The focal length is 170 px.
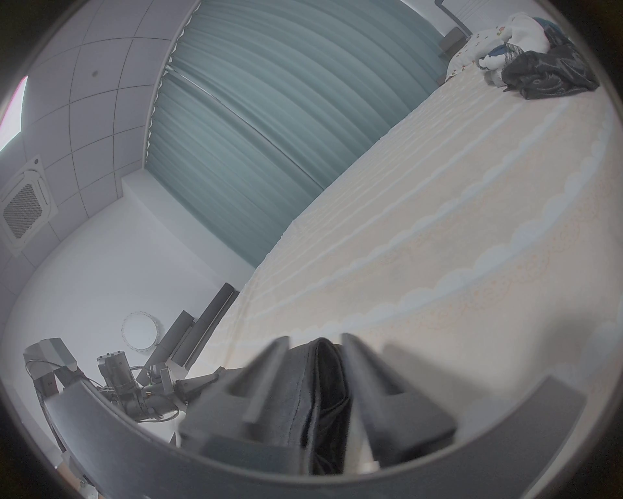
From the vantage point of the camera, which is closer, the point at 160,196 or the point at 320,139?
the point at 320,139

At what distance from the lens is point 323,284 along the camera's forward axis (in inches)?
8.91

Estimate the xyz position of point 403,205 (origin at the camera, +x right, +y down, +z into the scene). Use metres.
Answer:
(0.118, -0.057, 0.195)

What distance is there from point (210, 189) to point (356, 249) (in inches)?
87.50

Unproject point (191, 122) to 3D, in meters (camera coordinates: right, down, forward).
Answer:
(-1.322, -1.406, 1.329)

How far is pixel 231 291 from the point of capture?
2160 millimetres

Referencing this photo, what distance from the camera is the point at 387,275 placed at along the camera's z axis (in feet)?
0.464

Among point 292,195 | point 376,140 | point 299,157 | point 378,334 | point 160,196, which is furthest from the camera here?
point 160,196

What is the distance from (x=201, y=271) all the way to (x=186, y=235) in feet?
1.801

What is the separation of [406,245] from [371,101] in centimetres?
143.0

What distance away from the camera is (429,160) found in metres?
0.208

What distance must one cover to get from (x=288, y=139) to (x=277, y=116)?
0.232 m

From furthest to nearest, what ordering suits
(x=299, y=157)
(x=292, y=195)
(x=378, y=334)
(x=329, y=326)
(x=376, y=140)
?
(x=292, y=195) → (x=299, y=157) → (x=376, y=140) → (x=329, y=326) → (x=378, y=334)

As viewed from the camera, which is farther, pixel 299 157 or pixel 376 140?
pixel 299 157

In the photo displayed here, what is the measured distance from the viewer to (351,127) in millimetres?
1131

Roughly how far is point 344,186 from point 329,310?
0.566 metres

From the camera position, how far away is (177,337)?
1437mm

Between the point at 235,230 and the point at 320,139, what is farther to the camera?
the point at 235,230

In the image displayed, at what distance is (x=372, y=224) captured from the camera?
0.756 ft

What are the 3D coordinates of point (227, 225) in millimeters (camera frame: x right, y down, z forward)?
(-1148, -332, 2139)

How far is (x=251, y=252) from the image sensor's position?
232.6cm

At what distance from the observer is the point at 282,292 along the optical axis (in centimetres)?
33.6

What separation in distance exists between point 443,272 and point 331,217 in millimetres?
372
